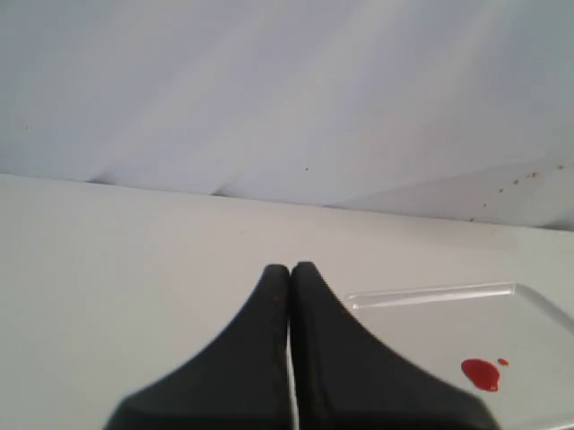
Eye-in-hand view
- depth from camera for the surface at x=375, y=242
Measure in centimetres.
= 60.2
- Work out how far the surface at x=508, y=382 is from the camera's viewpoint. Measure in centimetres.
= 38.5
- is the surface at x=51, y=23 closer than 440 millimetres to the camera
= Nope
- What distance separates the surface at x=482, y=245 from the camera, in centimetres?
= 62.0
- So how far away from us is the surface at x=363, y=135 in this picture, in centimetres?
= 64.5
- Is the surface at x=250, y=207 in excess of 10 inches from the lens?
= Yep
